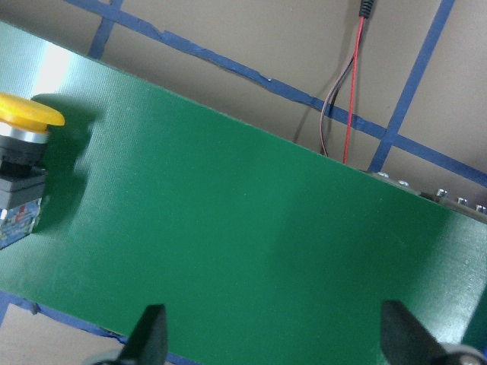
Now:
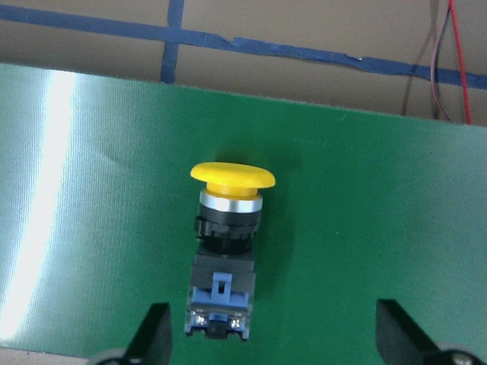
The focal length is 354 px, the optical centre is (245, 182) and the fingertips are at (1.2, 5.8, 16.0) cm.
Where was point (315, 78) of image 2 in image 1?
[226, 86]
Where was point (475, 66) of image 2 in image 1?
[366, 113]
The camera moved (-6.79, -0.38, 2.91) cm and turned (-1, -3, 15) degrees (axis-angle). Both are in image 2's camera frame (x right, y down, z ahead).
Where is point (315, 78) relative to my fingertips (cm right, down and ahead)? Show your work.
In image 1: (226, 86)
Lens distortion: small
Corrected for the turn = (226, 86) rotated by (1, 3, -15) degrees = (219, 86)
Parallax in x = 219 - 315 = -96 px
Pixels from centre = 219 - 245 = -26 px
Depth = (focal length * move right - pixels from centre * move ahead) / parallax = (354 * (-6.79) - (-26) * 2.91) / (-96) = (-2403.66 - (-75.66)) / (-96) = -2328 / (-96) = 24.2 cm
Right of the camera = (x - centre x) * depth / focal length = (315 - 245) * 24.2 / 354 = 4.8 cm
Down from the camera = (y - centre y) * depth / focal length = (78 - 182) * 24.2 / 354 = -7.1 cm
From the fingertips = (right, down, depth) - fingertips = (4.8, -7.1, 24.2) - (1.2, 5.8, 16.0) = (3.6, -12.9, 8.2) cm
Would closing now pinch that exact spot? no
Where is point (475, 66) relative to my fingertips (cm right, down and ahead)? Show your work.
In image 1: (366, 113)
Lens distortion: small
Corrected for the turn = (366, 113) rotated by (1, 3, -15) degrees = (364, 73)
Parallax in x = 364 - 475 = -111 px
Pixels from centre = 364 - 245 = 119 px
Depth = (focal length * move right - pixels from centre * move ahead) / parallax = (354 * (-6.79) - 119 * 2.91) / (-111) = (-2403.66 - 346.29) / (-111) = -2749.95 / (-111) = 24.8 cm
Right of the camera = (x - centre x) * depth / focal length = (475 - 245) * 24.8 / 354 = 16.1 cm
Down from the camera = (y - centre y) * depth / focal length = (66 - 182) * 24.8 / 354 = -8.1 cm
From the fingertips = (right, down, depth) - fingertips = (16.1, -8.1, 24.8) - (1.2, 5.8, 16.0) = (14.9, -13.9, 8.8) cm
Would closing now pinch that exact spot? no
